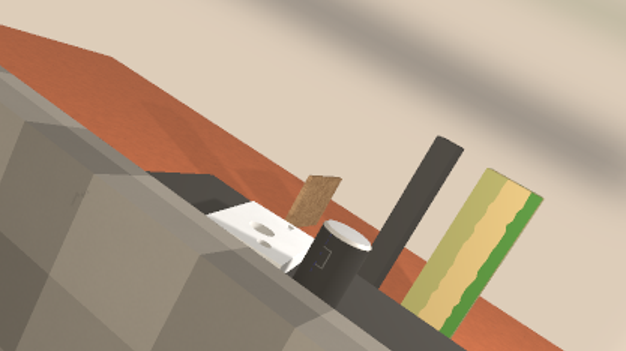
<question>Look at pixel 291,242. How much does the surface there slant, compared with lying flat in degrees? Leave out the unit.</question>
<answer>0</answer>
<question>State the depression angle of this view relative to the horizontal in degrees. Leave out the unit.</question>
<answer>10</answer>
